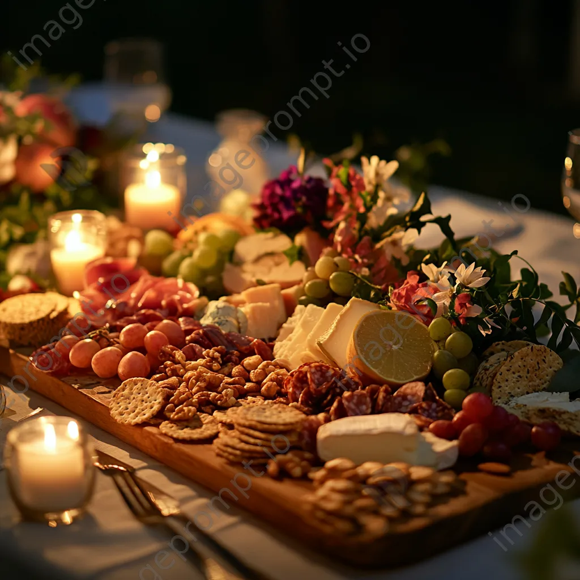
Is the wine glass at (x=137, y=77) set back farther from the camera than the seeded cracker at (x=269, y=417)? yes
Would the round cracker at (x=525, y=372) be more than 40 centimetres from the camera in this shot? yes
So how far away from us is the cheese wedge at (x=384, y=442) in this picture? 90.1 centimetres
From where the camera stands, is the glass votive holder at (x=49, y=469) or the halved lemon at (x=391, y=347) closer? the glass votive holder
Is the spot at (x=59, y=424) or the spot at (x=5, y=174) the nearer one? the spot at (x=59, y=424)
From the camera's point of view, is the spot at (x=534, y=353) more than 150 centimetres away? no
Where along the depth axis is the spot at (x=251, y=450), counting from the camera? 91.7 centimetres
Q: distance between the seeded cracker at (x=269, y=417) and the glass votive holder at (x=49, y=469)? 17.0 centimetres
